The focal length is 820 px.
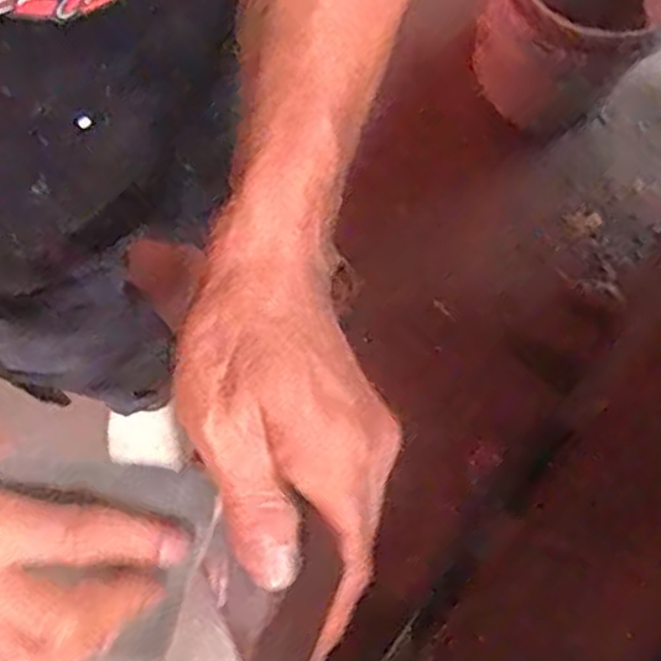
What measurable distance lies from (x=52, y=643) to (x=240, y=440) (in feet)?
0.400

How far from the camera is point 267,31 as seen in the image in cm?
33.5

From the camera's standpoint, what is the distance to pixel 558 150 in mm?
1457

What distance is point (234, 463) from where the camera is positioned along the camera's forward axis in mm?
274

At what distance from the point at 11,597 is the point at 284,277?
0.158 m

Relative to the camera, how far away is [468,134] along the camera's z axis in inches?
56.96

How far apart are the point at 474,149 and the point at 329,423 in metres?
1.241

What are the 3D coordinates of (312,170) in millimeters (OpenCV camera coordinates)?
(-7, -60, 315)

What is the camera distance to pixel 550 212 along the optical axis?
144.9 centimetres

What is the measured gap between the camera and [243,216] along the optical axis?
306mm

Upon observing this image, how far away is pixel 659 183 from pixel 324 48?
1250mm

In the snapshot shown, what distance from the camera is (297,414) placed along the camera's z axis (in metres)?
0.269

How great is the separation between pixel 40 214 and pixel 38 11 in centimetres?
11.3

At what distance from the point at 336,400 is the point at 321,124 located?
0.110 meters

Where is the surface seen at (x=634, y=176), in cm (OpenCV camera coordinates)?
(52.3, -26.3, 145.1)

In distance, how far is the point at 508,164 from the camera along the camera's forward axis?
1428 mm

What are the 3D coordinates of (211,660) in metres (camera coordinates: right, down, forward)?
(-0.188, 0.521, 1.266)

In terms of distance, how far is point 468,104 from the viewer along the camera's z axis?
1.452m
